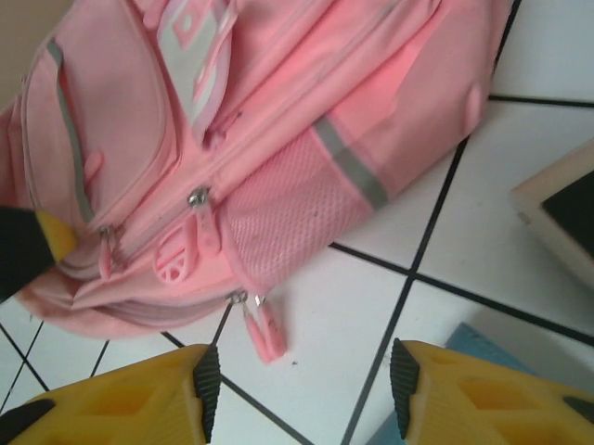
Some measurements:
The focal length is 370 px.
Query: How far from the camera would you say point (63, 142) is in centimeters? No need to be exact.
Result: Roughly 30 cm from the viewpoint.
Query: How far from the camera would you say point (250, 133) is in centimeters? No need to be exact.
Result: Roughly 21 cm from the viewpoint.
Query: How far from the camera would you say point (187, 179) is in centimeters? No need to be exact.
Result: Roughly 23 cm from the viewpoint.
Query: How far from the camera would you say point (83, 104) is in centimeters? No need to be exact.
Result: Roughly 30 cm from the viewpoint.
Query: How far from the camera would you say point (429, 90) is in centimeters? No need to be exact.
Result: Roughly 16 cm from the viewpoint.
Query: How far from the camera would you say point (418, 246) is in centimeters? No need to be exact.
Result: Roughly 19 cm from the viewpoint.
